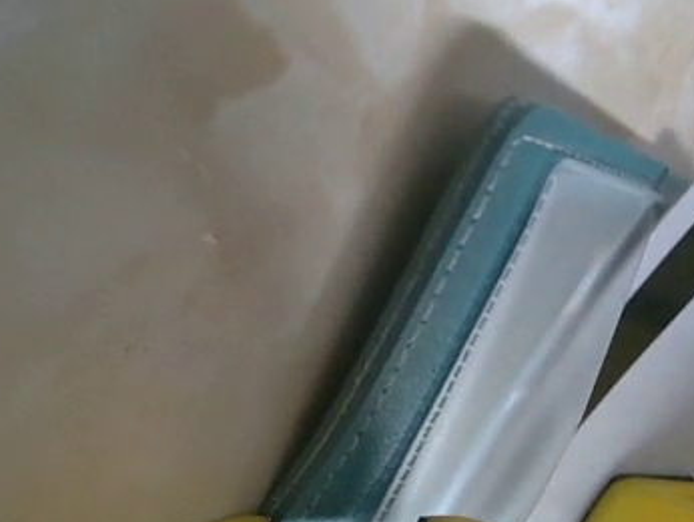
**Question:** If you stretched a string from the spot at pixel <321, 356> straight to the spot at pixel <43, 446>, how long would it be? Use cm. Number only.
**Answer:** 3.1

**Question:** By how much does the camera's distance to the spot at pixel <686, 366> exceed its distance to the spot at pixel <321, 356>? Use cm. Number only.
**Answer:** 4.8

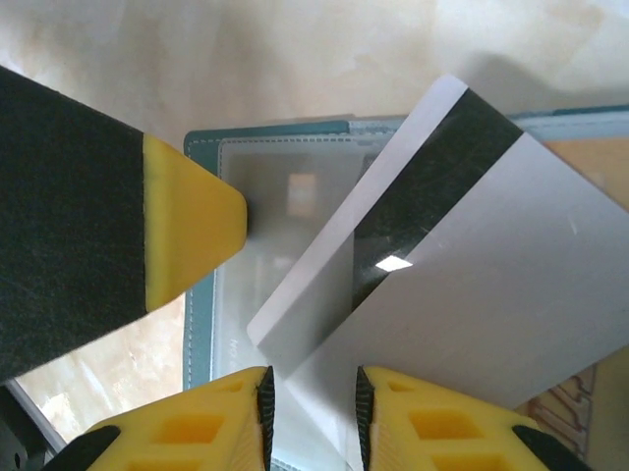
**Question:** If you stretched a string from the spot at pixel <257, 454> straight to the spot at pixel <91, 30>, how long would it be? Use cm. Number only.
**Answer:** 16.0

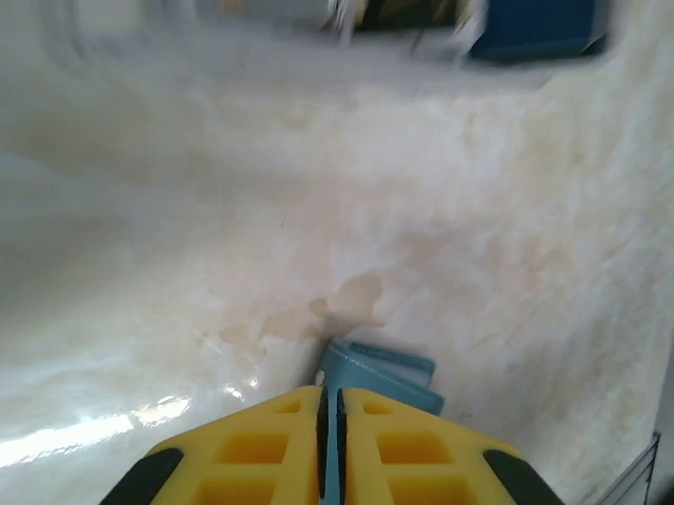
**Question:** If you stretched a string from the spot at pixel <313, 112> straight to the spot at pixel <60, 28>, how long would it be? Use cm. Number only.
**Answer:** 7.7

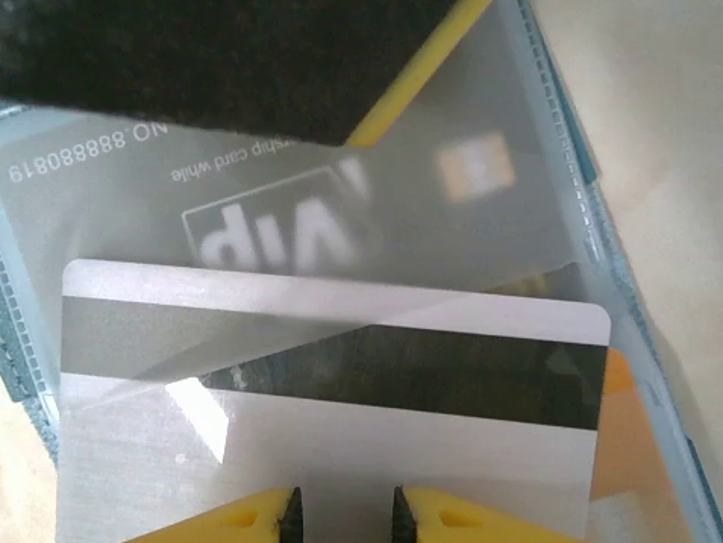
**Question:** If you stretched a string from the spot at pixel <270, 524> straight to the spot at pixel <490, 26>, how long would it be? Use cm. Number only.
**Answer:** 8.3

